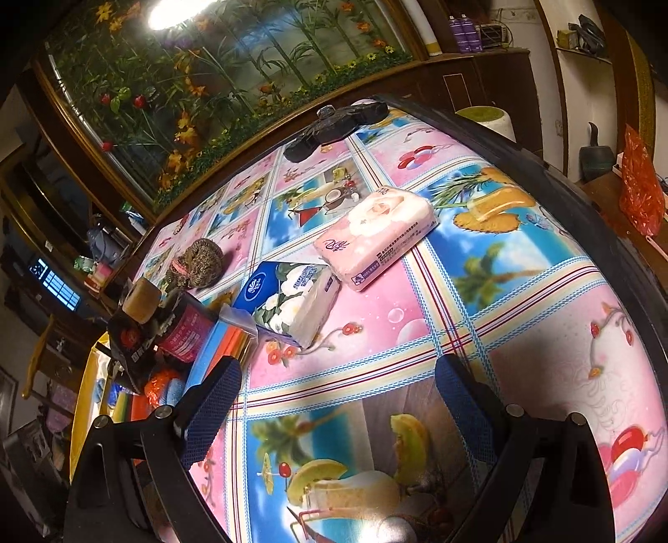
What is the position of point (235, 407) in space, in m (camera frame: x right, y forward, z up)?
(-0.072, 0.159, -0.086)

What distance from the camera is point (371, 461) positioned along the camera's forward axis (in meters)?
0.102

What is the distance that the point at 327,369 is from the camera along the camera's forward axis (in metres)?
0.146

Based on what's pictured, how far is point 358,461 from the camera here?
0.343 ft

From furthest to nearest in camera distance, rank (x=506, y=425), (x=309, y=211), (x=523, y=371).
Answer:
1. (x=309, y=211)
2. (x=523, y=371)
3. (x=506, y=425)

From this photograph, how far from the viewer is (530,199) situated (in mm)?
138

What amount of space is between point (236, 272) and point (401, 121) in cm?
30.8

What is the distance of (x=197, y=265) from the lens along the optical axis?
0.847 ft

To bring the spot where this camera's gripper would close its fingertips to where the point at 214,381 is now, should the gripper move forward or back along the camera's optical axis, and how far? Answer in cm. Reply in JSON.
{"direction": "back", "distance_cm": 4.2}

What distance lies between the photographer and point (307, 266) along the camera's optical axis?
17.3 centimetres

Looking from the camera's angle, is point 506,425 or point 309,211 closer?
point 506,425

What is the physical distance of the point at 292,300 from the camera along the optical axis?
0.158 m

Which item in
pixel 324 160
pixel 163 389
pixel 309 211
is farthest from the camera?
pixel 324 160

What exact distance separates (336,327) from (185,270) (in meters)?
0.203

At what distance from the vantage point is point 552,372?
8.0 cm

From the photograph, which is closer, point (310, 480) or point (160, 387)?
point (310, 480)

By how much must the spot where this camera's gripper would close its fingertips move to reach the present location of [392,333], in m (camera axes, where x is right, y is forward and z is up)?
(0.029, 0.010, 0.011)

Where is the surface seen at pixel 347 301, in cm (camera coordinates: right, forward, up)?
(0.6, 17.0, -1.0)

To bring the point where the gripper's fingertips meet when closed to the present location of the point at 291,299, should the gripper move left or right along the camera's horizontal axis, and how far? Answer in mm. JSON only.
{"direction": "left", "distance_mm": 30}

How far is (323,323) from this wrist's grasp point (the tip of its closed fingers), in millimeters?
43

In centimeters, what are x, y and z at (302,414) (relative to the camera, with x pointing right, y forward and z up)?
(-2.1, 13.5, -7.4)

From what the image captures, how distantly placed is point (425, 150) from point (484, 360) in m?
0.218

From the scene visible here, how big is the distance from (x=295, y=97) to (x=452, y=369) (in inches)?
52.21

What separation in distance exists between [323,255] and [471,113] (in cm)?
112.2

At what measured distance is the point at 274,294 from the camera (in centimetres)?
16.9

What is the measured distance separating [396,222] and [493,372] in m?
0.103

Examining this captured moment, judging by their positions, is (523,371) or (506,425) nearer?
(506,425)
